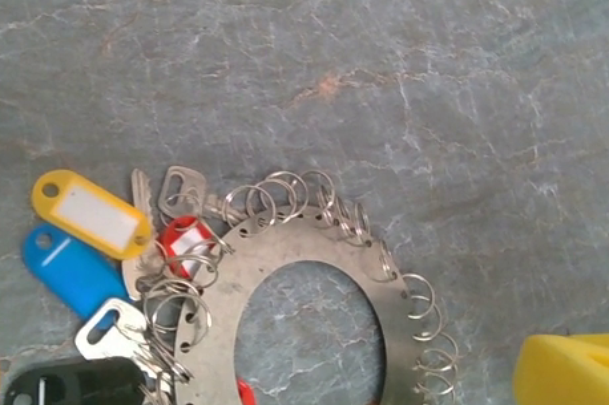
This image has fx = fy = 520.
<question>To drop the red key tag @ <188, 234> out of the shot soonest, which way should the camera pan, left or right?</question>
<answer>right</answer>
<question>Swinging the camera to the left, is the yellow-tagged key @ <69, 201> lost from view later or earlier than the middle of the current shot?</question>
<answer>later</answer>
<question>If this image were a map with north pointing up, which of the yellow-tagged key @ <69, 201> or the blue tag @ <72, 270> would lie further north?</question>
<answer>the yellow-tagged key</answer>
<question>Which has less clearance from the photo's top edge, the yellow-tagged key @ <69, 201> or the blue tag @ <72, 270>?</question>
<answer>the yellow-tagged key</answer>
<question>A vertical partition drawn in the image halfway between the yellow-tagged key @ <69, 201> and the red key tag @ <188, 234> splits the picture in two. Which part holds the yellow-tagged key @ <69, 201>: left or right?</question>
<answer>left</answer>
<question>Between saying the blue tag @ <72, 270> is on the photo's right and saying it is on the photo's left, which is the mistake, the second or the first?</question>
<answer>the first</answer>
